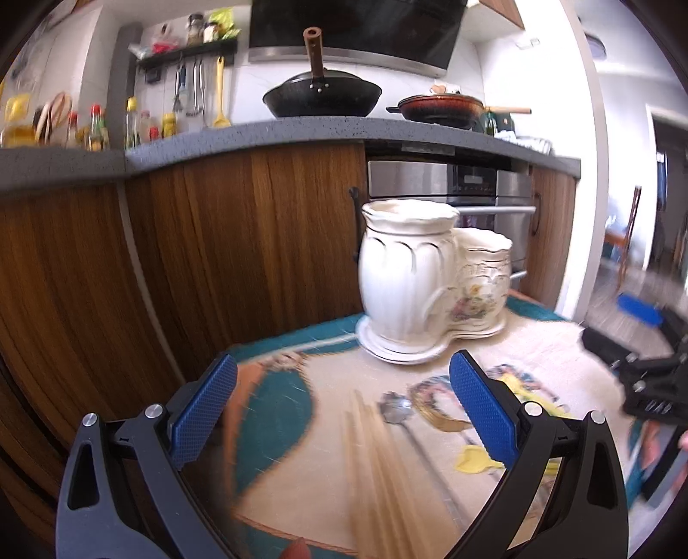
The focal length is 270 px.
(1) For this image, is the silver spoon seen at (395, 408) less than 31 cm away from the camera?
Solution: Yes.
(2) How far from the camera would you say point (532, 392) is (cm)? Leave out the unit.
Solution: 18.8
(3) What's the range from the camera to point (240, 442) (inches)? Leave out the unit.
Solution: 6.8
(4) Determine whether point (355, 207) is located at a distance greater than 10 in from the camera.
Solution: Yes.
